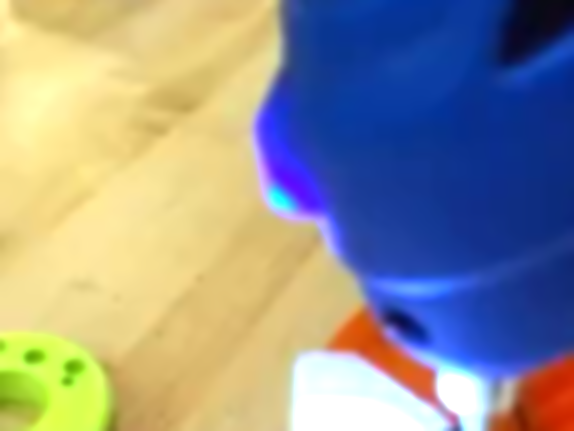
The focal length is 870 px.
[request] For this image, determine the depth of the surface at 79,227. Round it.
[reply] around 48 cm
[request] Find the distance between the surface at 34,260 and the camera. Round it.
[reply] around 46 cm
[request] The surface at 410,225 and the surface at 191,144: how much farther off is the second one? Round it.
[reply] around 46 cm
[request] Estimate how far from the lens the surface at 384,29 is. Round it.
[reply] around 10 cm
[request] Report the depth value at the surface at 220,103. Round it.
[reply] around 61 cm
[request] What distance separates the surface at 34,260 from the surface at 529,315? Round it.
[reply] around 38 cm
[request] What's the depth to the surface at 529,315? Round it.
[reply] around 11 cm
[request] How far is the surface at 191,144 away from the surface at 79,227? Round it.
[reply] around 11 cm
